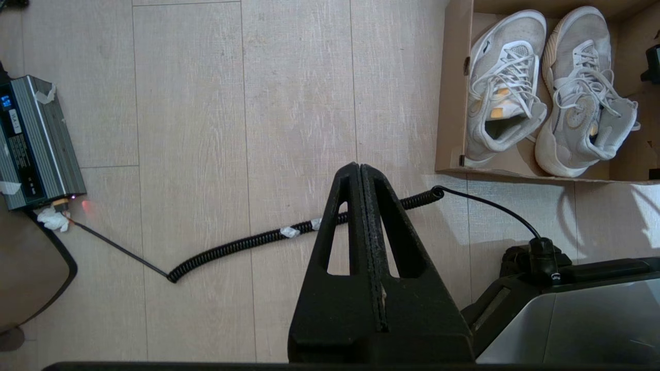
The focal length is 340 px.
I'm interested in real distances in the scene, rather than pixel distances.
The direct distance between the point at (105, 341) and the point at (545, 156) works out to 35 in.
Along the camera's viewing axis, the box at (447, 129) is 23 in out.
The actual distance between the box at (447, 129) and the point at (257, 231) is close to 15 in.
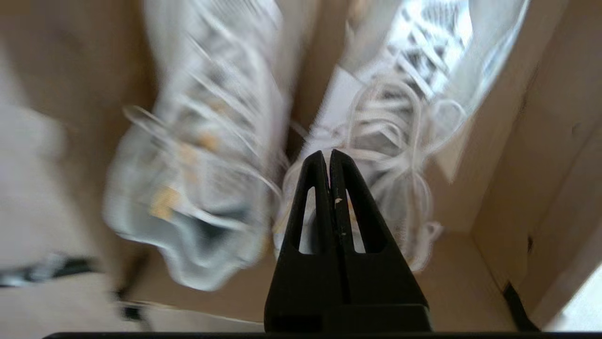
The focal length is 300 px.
The direct distance between the point at (546, 25) and the point at (50, 265) works out to 25 in.
Along the camera's viewing axis, the point at (546, 25) is 9 in out.
The actual distance between the point at (52, 235) and the point at (550, 68) is close to 24 in.
